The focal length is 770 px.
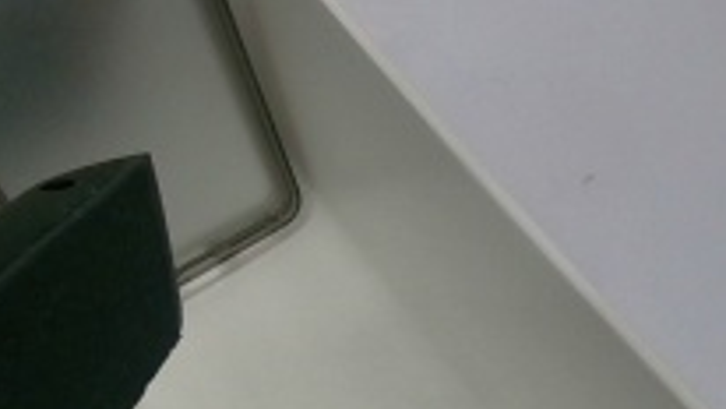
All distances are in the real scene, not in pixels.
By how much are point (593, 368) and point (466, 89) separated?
17.6 cm

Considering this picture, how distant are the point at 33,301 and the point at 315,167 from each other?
187 millimetres

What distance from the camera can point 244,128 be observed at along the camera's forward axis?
25.8cm

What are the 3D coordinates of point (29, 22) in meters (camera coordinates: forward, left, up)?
(0.218, 0.084, 0.046)

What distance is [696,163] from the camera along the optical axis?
285 mm

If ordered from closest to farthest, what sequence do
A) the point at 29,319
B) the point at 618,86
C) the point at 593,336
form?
1. the point at 29,319
2. the point at 593,336
3. the point at 618,86

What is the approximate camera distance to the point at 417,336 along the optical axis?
24.0 centimetres

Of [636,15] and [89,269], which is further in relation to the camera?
[636,15]

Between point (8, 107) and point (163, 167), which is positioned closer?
point (8, 107)

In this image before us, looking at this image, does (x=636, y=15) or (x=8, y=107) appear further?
(x=636, y=15)

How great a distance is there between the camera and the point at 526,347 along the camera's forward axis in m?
0.178

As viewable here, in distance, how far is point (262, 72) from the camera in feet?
0.852

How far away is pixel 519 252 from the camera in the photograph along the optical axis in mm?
161

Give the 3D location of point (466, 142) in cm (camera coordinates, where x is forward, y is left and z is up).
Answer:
(29.4, -4.1, 2.4)

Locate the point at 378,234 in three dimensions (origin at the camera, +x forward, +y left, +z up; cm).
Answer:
(23.4, -0.6, -0.9)

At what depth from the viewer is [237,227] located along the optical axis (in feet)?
0.876

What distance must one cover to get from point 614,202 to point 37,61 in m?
0.188

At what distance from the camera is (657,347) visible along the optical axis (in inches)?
9.39

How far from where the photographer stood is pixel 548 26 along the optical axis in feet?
1.090

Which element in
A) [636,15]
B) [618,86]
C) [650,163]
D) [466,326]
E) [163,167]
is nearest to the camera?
[466,326]

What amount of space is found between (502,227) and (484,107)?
15.0cm

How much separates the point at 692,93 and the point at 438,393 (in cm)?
17.3

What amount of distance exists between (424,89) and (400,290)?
0.339 feet
